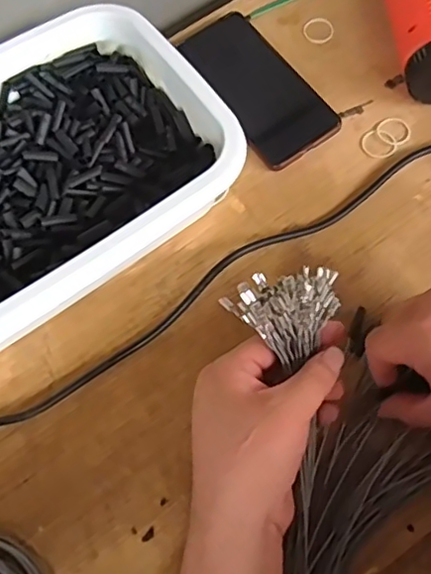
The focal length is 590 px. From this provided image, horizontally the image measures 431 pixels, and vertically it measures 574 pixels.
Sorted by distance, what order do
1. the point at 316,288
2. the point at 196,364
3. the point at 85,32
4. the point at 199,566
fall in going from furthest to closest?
the point at 85,32 → the point at 196,364 → the point at 316,288 → the point at 199,566

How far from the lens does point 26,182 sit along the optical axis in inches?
18.73

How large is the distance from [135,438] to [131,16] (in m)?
0.330

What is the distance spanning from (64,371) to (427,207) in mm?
313

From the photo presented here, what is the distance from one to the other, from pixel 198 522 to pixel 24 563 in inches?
6.21

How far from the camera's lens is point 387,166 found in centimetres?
48.6

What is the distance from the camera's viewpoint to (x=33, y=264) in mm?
437

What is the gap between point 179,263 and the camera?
483 millimetres

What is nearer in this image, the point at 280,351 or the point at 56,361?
the point at 280,351

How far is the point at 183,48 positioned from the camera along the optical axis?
1.889 ft

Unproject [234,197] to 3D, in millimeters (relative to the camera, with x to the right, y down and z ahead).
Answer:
(17, -76, 497)

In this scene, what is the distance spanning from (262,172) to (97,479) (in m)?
0.271

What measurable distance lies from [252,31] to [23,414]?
38.9cm

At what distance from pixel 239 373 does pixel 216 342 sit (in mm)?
97

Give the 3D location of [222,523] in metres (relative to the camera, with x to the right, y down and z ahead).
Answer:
(0.005, 0.124, 0.319)

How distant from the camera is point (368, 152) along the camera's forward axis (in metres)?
0.493

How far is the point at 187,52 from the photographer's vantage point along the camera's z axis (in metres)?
0.578

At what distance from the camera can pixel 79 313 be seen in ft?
1.586

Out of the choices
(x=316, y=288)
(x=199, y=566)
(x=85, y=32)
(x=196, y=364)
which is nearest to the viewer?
(x=199, y=566)

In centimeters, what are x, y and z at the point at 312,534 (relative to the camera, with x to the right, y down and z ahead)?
(6.4, 16.0, 38.5)

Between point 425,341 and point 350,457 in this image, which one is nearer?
point 425,341

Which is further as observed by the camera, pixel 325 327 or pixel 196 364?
pixel 196 364

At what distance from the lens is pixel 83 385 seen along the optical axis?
458mm
